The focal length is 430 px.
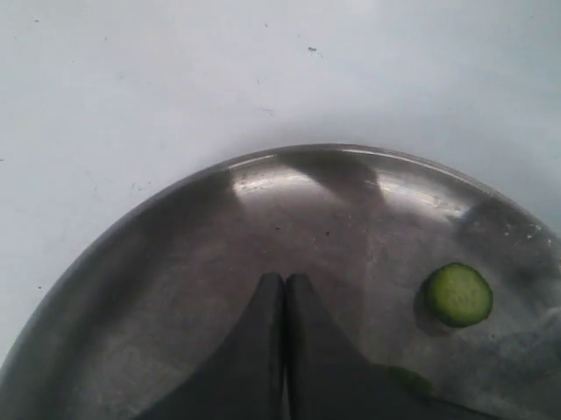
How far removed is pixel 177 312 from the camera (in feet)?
0.587

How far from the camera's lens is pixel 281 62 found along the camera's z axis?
0.233m

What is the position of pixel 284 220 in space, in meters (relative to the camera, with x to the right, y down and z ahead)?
(0.002, 0.014, 0.198)

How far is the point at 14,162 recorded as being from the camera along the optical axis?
0.197 m

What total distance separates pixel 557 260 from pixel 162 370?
17.9 cm

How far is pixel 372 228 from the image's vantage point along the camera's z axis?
0.651 ft

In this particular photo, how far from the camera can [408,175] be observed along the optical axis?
211 millimetres

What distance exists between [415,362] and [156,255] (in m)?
0.117

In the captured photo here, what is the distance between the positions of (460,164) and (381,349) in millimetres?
101

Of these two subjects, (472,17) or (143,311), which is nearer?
(143,311)

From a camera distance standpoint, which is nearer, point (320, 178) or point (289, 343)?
point (289, 343)

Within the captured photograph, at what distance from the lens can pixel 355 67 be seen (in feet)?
0.777

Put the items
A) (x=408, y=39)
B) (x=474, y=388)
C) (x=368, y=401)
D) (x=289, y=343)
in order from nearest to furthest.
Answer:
1. (x=368, y=401)
2. (x=289, y=343)
3. (x=474, y=388)
4. (x=408, y=39)

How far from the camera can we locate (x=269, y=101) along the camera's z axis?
0.223 metres

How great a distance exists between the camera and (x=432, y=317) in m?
0.185

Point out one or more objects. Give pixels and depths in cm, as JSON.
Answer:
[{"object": "plate", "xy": [176, 236], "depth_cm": 19.1}]

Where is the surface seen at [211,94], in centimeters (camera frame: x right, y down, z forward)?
(-3.5, -5.0, 22.1)

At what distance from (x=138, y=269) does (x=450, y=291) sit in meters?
0.131
